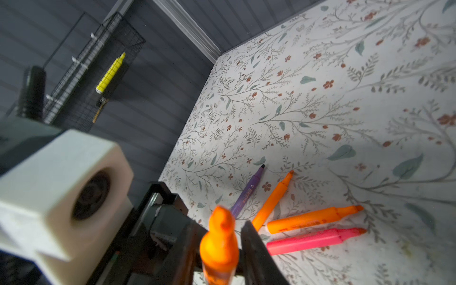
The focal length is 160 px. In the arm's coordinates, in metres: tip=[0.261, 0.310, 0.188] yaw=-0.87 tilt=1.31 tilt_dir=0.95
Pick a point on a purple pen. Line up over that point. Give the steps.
Purple pen: pixel (254, 181)
Going straight down, the gripper lands at: (217, 230)
Offset right in the image ~ -0.062 m, ignoring height (the point only appears right of the landing spot because of the viewpoint)
Offset up in the image ~ 0.118 m
Image right, in the arm's axes = (cos(yaw), sin(yaw)) = (cos(-0.87), sin(-0.87)) = (0.645, -0.764)
Image up, in the arm's axes = (-sin(yaw), cos(yaw)) = (0.764, 0.645)
Move = offset right * image right + offset up * image up = -0.062 * (0.645, -0.764) + 0.118 * (0.764, 0.645) = (0.050, 0.123) m
New position = tip + move = (0.261, 0.310) + (0.050, 0.123) = (0.311, 0.433) m
Distance to move = sqrt(0.050**2 + 0.123**2) = 0.133 m
Lined up to begin with (within 0.02 m)? 0.133 >= 0.02, so no
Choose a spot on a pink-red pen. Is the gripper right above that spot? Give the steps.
Pink-red pen: pixel (331, 236)
Going straight down, the gripper lands at: (217, 230)
Offset right in the image ~ 0.025 m
Offset up in the image ~ 0.018 m, ignoring height (the point only appears below the landing spot because of the viewpoint)
Image right, in the arm's axes = (cos(yaw), sin(yaw)) = (cos(-0.87), sin(-0.87)) = (0.645, -0.764)
Image up, in the arm's axes = (-sin(yaw), cos(yaw)) = (0.764, 0.645)
Move = offset right * image right + offset up * image up = 0.025 * (0.645, -0.764) + 0.018 * (0.764, 0.645) = (0.030, -0.007) m
New position = tip + move = (0.261, 0.310) + (0.030, -0.007) = (0.291, 0.303) m
Distance to move = sqrt(0.030**2 + (-0.007)**2) = 0.031 m
Lined up (within 0.02 m)? 0.031 >= 0.02, so no
